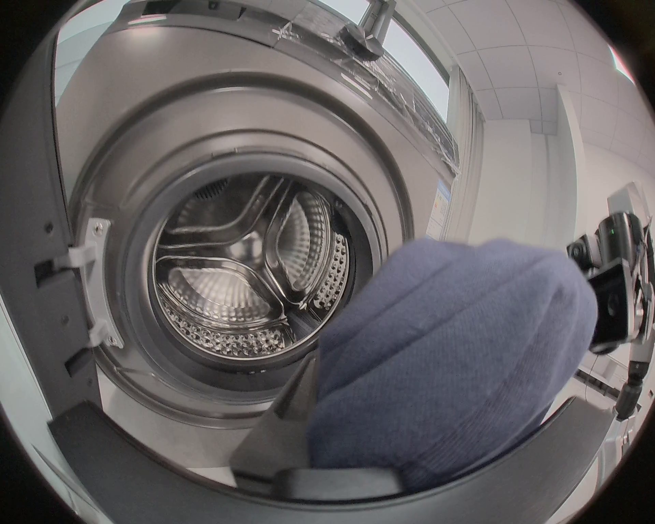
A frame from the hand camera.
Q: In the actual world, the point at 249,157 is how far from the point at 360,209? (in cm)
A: 13
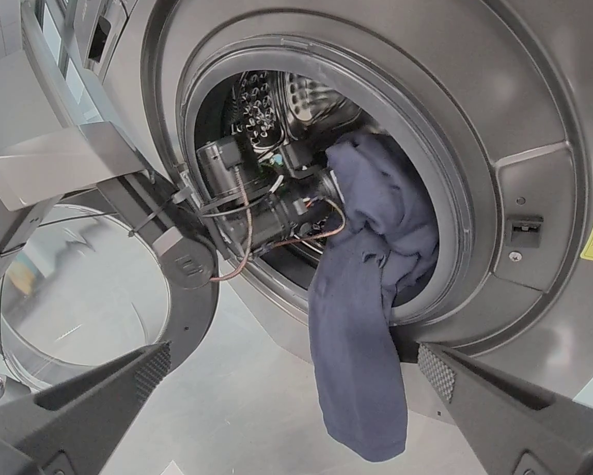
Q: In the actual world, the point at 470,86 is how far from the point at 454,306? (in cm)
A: 18
